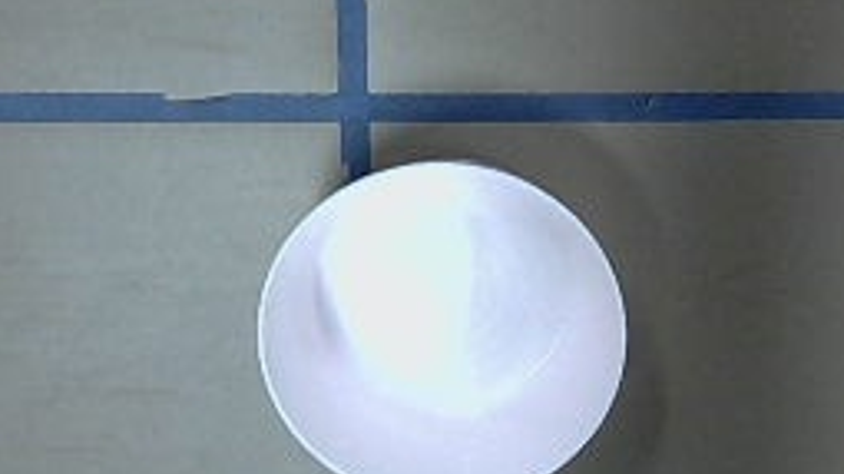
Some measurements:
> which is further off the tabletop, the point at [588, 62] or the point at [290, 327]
The point at [290, 327]
